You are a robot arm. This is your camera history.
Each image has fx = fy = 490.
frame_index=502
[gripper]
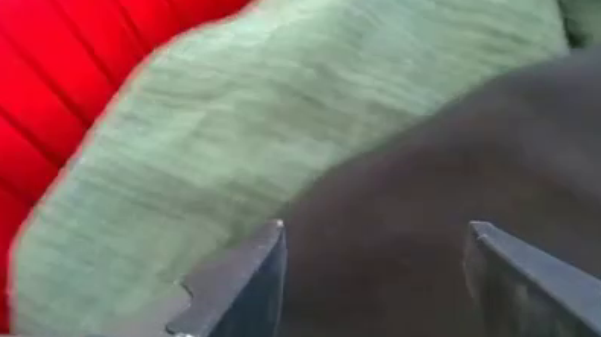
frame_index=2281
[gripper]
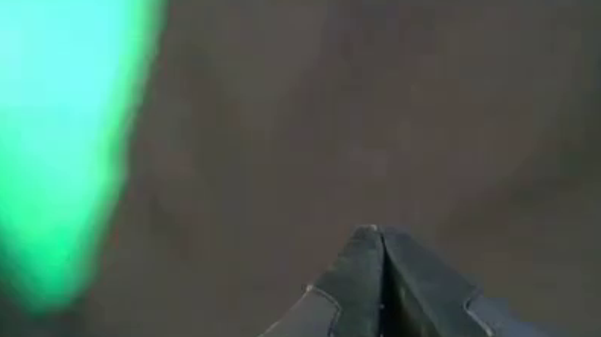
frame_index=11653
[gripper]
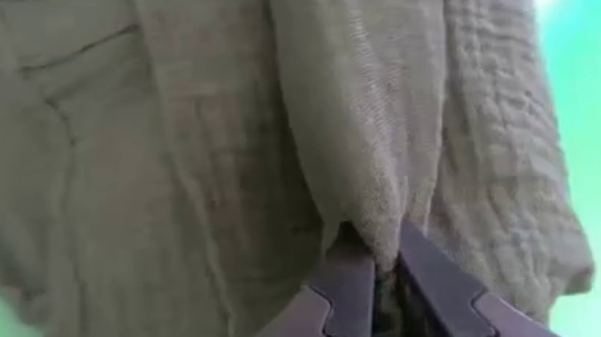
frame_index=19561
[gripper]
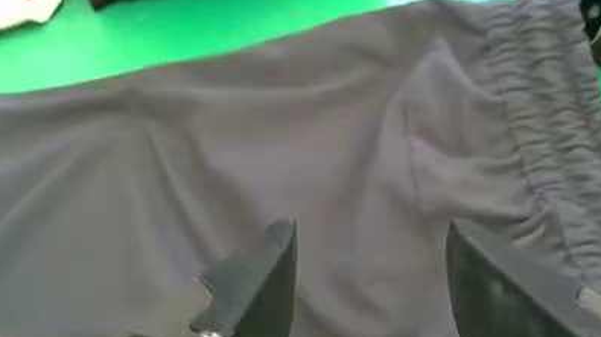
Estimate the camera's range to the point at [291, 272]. 0.094 m
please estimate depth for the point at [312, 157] 0.273 m
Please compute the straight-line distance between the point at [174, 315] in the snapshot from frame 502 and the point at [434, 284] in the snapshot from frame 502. 0.110 m
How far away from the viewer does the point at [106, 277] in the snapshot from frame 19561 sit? 0.254 m
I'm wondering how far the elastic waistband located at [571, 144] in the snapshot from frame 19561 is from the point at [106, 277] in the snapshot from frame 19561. 0.235 m
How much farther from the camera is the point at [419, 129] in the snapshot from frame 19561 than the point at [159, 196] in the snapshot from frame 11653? 0.105 m
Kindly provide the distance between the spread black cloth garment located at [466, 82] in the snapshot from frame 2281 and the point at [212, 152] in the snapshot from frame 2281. 0.103 m
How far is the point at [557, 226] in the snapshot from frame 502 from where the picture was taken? 0.157 m
